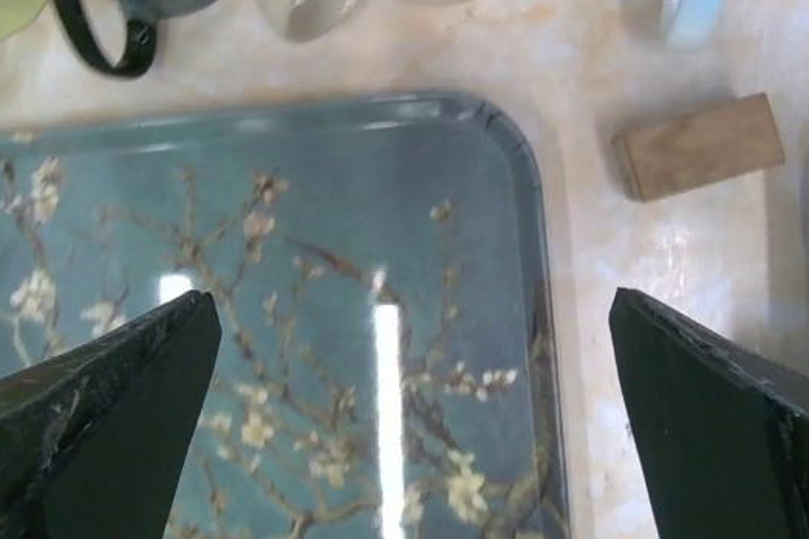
Does the small wooden block seen at (687, 152) have a width larger than 59 millimetres? (yes/no) No
Left or right: in which direction does the small wooden block seen at (687, 152) need to move to be horizontally centred, with the camera kept still? Left
